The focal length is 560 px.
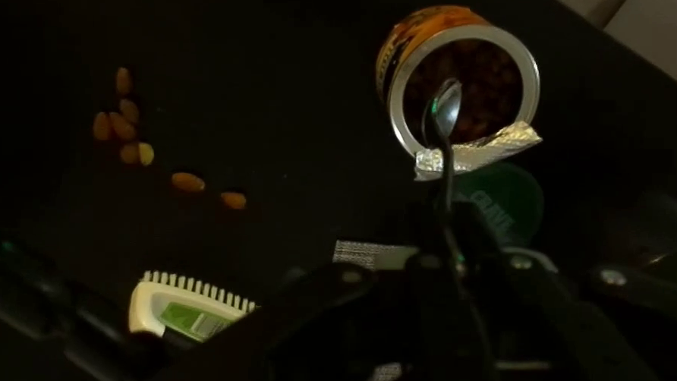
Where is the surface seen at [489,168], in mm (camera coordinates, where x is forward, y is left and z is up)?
(392, -107, 15)

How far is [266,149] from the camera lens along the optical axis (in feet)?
1.25

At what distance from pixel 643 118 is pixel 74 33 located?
15.03 inches

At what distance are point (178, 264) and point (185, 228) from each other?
0.03 meters

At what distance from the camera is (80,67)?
346mm

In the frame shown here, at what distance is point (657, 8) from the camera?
3.229 feet

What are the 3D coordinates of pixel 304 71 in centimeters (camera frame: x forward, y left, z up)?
(35.8, 2.2, 7.7)

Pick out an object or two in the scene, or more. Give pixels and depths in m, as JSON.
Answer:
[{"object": "green lid", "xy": [510, 210], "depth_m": 0.411}]

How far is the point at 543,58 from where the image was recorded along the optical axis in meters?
0.36

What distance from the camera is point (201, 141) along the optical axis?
375mm

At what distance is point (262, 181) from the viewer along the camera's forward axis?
392 millimetres

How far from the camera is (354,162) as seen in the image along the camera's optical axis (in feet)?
1.28

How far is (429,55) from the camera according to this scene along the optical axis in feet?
1.04

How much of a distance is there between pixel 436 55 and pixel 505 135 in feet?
0.20

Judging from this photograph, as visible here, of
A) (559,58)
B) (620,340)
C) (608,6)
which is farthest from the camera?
(608,6)

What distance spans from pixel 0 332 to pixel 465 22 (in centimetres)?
41.2

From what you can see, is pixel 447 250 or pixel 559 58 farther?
pixel 559 58
